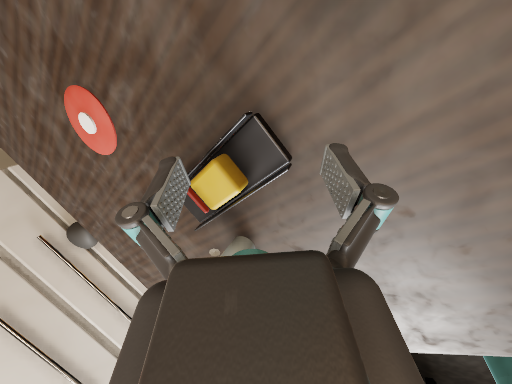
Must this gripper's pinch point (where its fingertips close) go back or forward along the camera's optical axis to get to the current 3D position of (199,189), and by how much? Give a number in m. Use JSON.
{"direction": "forward", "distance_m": 0.082}

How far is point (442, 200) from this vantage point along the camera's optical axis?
0.170 metres

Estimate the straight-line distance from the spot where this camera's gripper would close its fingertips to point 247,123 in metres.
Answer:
0.074

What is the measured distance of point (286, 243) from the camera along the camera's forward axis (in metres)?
0.266

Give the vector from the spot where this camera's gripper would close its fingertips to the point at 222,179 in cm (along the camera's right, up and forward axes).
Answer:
(-3.3, -0.7, 6.2)

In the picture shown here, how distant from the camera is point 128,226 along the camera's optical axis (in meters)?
0.089

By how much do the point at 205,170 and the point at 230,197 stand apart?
0.128 ft

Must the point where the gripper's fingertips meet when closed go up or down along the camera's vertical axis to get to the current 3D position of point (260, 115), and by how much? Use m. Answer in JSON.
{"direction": "up", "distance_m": 0.057}

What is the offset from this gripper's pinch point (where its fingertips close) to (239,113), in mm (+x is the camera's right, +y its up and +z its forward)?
(-16, 64, 68)

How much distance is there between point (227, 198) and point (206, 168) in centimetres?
3.9

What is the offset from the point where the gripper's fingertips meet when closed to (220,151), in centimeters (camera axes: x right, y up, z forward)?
(-3.9, 2.7, 8.3)

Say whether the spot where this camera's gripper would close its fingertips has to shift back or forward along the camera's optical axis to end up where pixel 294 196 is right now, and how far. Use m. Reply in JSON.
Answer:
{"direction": "forward", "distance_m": 0.090}

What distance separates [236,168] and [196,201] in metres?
0.060

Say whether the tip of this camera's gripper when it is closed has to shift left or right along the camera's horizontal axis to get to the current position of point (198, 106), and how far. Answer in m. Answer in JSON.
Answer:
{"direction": "left", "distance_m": 0.064}

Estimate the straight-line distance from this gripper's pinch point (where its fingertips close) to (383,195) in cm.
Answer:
8.0

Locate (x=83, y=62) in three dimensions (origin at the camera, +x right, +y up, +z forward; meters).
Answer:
(-0.228, 0.171, 0.251)

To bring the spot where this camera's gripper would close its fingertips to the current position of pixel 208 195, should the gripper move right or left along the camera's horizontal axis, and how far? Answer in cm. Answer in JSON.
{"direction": "left", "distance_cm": 5.2}

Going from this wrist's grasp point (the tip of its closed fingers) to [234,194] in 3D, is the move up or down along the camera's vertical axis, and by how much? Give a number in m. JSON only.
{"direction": "down", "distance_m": 0.022}

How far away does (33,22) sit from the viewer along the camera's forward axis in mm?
251

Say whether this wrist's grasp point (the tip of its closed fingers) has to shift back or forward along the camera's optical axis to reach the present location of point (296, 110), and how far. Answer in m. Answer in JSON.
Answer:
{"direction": "forward", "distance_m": 0.045}
